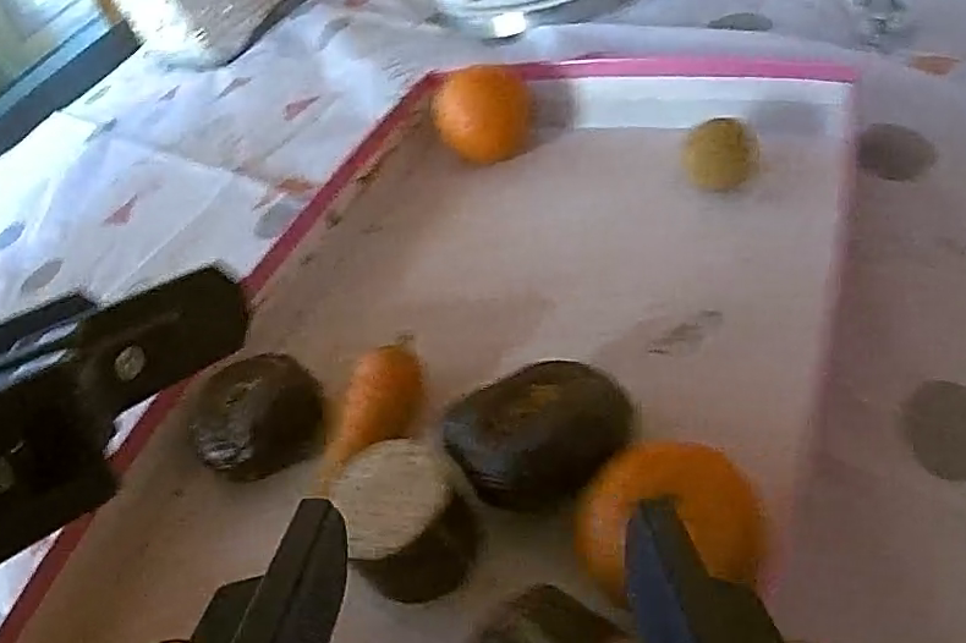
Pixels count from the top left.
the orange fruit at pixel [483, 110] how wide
The orange fruit at pixel [483, 110]: about 39 mm.
